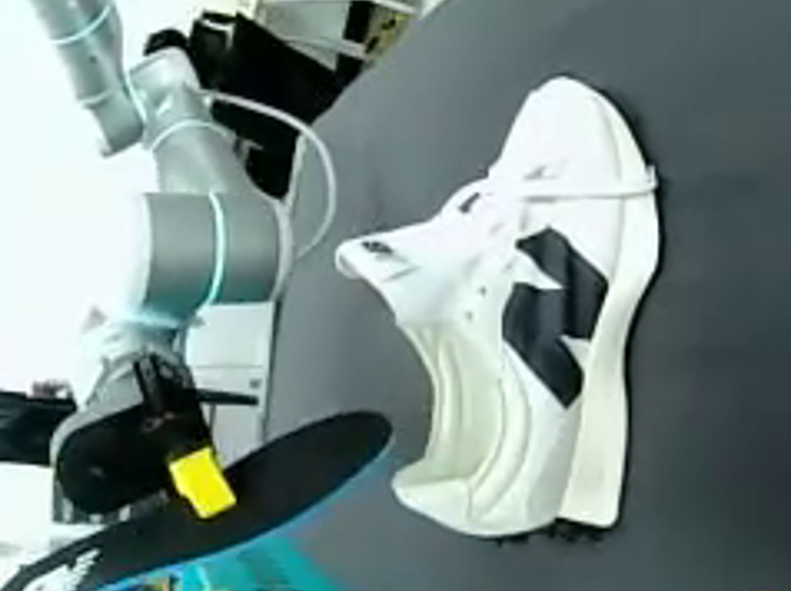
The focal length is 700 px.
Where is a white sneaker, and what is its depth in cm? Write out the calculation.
Pixel: (513, 290)
Opposite edges: (490, 171), (529, 528)
Span in pixels = √((529 − 490)² + (528 − 171)²) = 359 px
Real span ≈ 21.0 cm
Depth = focal length × real span ÷ span in pixels = 700 × 21.0 ÷ 359 = 40.9 cm
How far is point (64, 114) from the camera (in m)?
2.832
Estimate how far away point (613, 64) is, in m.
0.462
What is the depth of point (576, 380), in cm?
39.0
